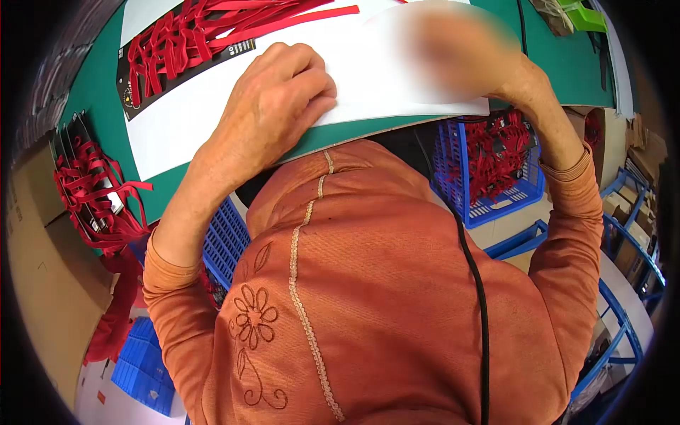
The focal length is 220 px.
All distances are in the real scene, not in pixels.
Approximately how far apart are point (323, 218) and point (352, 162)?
0.118 metres

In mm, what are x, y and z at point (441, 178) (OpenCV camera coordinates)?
(427, -149, 852)

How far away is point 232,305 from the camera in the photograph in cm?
16.7

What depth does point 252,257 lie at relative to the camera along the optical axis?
0.594 feet

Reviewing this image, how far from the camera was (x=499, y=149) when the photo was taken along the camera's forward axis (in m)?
0.633

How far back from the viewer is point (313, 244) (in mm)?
177

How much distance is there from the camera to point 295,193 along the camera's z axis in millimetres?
263

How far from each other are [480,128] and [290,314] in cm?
84.1

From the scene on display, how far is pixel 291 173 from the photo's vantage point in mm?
312

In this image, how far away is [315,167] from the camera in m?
0.301

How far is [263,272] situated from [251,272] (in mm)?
14

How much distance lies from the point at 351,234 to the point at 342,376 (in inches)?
4.26

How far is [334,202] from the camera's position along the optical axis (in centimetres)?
21.2

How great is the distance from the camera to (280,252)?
17.6 cm

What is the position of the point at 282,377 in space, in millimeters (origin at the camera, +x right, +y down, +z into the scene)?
(-42, 117, 118)

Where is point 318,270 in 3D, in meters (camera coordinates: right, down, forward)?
(-0.017, 0.044, 0.163)
